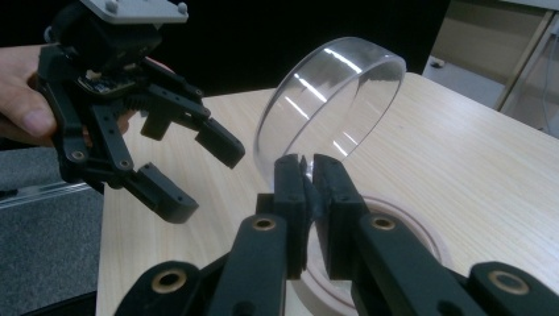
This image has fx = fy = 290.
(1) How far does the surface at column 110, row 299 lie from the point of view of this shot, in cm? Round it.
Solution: 21 centimeters
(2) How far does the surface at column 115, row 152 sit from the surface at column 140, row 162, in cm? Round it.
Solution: 18 centimeters
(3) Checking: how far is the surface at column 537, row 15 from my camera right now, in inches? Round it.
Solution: 51 inches
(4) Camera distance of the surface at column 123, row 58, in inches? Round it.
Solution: 7 inches
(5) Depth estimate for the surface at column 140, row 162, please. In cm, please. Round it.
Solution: 34 centimeters
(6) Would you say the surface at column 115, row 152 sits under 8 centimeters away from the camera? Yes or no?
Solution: no
